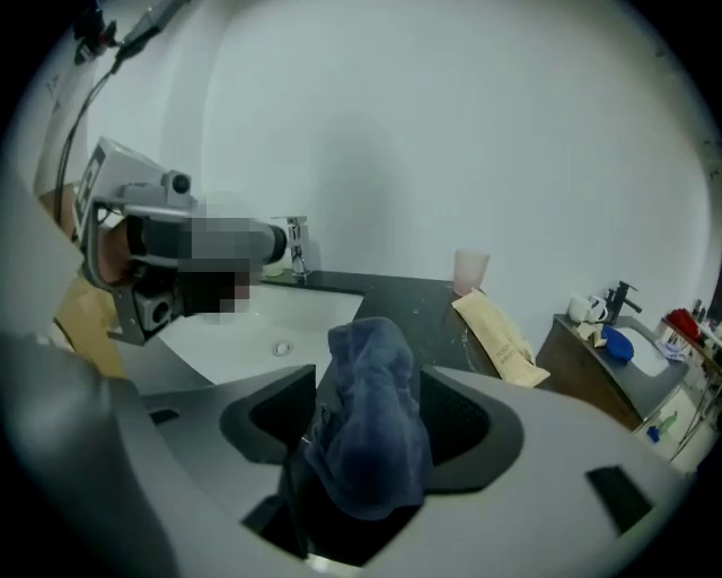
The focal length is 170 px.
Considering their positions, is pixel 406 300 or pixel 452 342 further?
pixel 406 300

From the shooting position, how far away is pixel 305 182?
45.8 centimetres

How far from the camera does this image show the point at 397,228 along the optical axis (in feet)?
1.482

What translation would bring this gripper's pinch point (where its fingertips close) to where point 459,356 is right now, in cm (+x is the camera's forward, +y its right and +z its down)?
(9.9, 14.1, 4.4)

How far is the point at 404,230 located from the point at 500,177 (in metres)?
0.308

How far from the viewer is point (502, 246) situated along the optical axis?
396 mm

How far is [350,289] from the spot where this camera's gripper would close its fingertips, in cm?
31.4

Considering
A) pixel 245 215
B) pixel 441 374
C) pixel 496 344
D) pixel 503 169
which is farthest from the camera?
pixel 245 215

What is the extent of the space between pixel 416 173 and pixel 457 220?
0.165 metres

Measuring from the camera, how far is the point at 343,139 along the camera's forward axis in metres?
0.388

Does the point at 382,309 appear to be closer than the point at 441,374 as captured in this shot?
No

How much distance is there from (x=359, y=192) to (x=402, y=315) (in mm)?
350

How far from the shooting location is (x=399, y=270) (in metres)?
0.494

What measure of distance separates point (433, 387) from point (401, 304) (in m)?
0.277

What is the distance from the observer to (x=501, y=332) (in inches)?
7.88

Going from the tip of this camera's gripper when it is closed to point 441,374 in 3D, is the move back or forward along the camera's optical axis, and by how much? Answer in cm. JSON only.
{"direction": "back", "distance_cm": 3.3}

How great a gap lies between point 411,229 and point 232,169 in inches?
27.45

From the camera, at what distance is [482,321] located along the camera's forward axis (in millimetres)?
235

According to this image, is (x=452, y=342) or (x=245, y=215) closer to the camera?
(x=452, y=342)

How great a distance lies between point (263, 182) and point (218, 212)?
29.2 centimetres

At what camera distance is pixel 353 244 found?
0.498 meters

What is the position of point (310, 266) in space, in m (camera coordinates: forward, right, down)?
(0.531, -0.165, -0.059)

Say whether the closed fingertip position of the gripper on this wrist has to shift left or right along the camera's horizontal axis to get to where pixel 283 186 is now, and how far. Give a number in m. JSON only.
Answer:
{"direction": "left", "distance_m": 0.246}

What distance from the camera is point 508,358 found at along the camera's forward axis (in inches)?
6.68

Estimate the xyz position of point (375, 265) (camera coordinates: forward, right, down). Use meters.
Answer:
(0.507, 0.039, -0.059)

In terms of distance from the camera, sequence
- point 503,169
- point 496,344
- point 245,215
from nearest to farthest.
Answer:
point 496,344 < point 503,169 < point 245,215

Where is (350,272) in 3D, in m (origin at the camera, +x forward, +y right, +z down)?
(0.531, -0.037, -0.040)
